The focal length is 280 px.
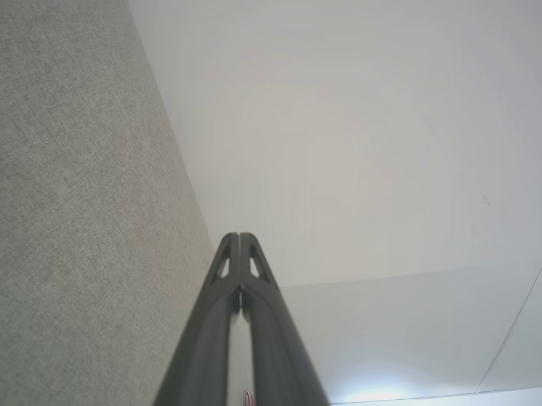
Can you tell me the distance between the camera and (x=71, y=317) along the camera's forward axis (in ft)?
0.509

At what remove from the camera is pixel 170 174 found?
0.348 meters

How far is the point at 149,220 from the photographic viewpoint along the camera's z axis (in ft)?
0.867

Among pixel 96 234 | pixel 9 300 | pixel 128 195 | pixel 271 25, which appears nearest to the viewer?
pixel 9 300

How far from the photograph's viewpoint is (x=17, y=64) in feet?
0.478

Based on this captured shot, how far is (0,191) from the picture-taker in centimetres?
12.5

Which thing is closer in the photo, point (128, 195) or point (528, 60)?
point (128, 195)

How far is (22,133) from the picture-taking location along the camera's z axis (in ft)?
0.466

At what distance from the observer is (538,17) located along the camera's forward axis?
0.429 m

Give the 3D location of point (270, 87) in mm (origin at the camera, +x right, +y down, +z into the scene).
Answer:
(-2, -197, 479)

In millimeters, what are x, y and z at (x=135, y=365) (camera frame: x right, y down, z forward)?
(-109, 131, 205)

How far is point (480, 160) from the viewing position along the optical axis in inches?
20.97

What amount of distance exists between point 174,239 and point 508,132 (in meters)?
0.583

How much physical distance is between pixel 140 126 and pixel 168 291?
0.180 meters

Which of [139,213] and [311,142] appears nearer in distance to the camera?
[139,213]

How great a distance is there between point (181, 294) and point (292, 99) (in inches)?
14.41

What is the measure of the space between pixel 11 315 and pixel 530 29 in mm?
690

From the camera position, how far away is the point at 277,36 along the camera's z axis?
1.458 ft

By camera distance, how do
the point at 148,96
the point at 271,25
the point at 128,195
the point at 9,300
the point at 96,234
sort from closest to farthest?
the point at 9,300
the point at 96,234
the point at 128,195
the point at 148,96
the point at 271,25

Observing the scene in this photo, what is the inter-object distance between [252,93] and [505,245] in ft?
2.031

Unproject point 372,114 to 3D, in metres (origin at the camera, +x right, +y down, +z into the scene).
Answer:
(0.175, -0.152, 0.500)

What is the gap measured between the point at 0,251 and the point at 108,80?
183 millimetres

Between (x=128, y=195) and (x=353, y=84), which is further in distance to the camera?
(x=353, y=84)
